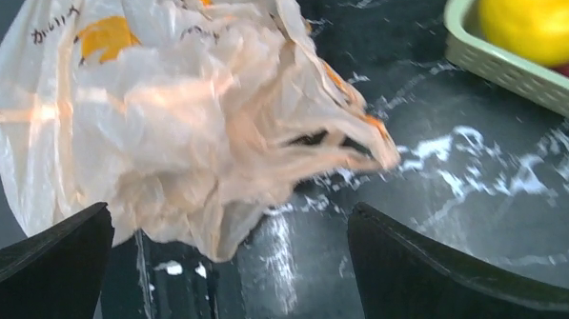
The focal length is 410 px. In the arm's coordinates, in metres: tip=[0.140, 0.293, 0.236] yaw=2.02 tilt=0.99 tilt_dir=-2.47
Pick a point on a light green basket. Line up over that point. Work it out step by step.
Light green basket: pixel (520, 76)
Where the gripper would land: (308, 198)
Gap right in the image ≈ 0.148 m
Gap up in the image ≈ 0.080 m
Image right, in the arm's axes = (cos(yaw), sin(yaw)) = (cos(2.02), sin(2.02)) = (-0.434, 0.901)
Image up, in the arm's axes = (-sin(yaw), cos(yaw)) = (-0.901, -0.434)
Move = gap right · image right + gap up · image up = 0.148 · (-0.434, 0.901) + 0.080 · (-0.901, -0.434) = (-0.136, 0.099) m
Target = tip + move = (0.140, 0.293) + (-0.136, 0.099) = (0.004, 0.392) m
Distance to move = √((-0.136)² + 0.099²) = 0.168 m
Already lined up (within 0.02 m)? 0.168 ≥ 0.02, so no
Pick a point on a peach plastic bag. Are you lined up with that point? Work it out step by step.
Peach plastic bag: pixel (158, 81)
Where the gripper would land: (308, 198)
Gap right in the image ≈ -0.060 m
Gap up in the image ≈ 0.068 m
Image right, in the arm's axes = (cos(yaw), sin(yaw)) = (cos(2.02), sin(2.02)) = (-0.434, 0.901)
Image up, in the arm's axes = (-sin(yaw), cos(yaw)) = (-0.901, -0.434)
Move = gap right · image right + gap up · image up = -0.060 · (-0.434, 0.901) + 0.068 · (-0.901, -0.434) = (-0.035, -0.084) m
Target = tip + move = (0.140, 0.293) + (-0.035, -0.084) = (0.105, 0.209) m
Distance to move = √((-0.035)² + (-0.084)²) = 0.091 m
Lined up (within 0.02 m)? 0.091 ≥ 0.02, so no
